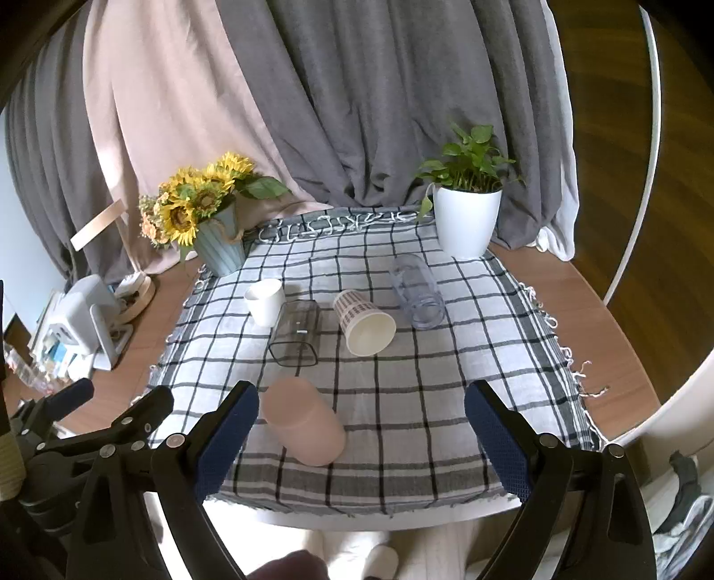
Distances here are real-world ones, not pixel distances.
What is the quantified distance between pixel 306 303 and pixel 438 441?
27.1 cm

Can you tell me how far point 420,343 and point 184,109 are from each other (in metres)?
0.730

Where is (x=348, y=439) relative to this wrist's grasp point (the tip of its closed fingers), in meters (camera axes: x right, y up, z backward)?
(-0.016, -0.123, -0.175)

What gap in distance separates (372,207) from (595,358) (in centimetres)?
59.3

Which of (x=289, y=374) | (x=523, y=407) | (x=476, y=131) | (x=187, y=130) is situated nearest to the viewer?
(x=523, y=407)

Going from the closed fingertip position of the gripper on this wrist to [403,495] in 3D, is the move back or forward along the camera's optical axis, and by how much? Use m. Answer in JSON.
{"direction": "forward", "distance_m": 0.117}

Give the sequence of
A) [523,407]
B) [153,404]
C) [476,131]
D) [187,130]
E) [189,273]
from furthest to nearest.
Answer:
[189,273] > [187,130] > [476,131] > [523,407] > [153,404]

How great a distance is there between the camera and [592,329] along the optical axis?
36.4cm

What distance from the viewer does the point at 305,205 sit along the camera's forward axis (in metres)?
0.689

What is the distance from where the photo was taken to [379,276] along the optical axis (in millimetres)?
524

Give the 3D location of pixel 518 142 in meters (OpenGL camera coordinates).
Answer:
(0.308, 0.320, -0.403)

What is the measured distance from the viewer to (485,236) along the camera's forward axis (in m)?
0.497

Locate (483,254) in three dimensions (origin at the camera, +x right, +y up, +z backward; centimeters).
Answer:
(25.9, 10.9, -53.6)

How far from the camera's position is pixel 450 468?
0.260m

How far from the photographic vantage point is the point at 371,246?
60.8cm

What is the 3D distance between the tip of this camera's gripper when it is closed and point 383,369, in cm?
25.2

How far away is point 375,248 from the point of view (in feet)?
1.964

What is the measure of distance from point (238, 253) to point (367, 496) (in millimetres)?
571

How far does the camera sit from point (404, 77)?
43.6cm

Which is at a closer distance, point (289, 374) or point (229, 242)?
point (289, 374)

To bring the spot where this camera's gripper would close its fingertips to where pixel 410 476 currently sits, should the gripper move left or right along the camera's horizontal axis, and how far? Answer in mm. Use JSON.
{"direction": "right", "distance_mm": 54}

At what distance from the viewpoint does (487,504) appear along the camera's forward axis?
0.252 meters

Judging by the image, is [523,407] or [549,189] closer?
[523,407]

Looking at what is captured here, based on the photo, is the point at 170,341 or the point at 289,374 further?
the point at 170,341

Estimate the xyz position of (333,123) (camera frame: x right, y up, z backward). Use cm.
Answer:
(-6.0, 39.2, -49.2)

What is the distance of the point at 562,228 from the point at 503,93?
327mm
